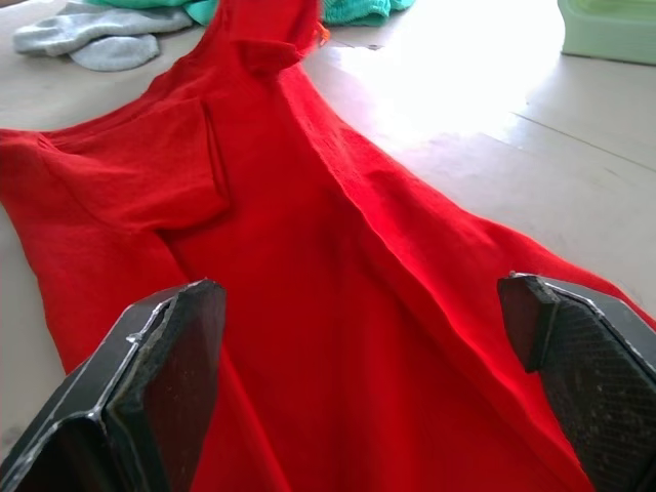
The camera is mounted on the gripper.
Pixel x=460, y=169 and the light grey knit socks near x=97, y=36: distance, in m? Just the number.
0.367

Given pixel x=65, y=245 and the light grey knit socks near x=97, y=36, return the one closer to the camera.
pixel x=65, y=245

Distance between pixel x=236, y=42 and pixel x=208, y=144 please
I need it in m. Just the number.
0.071

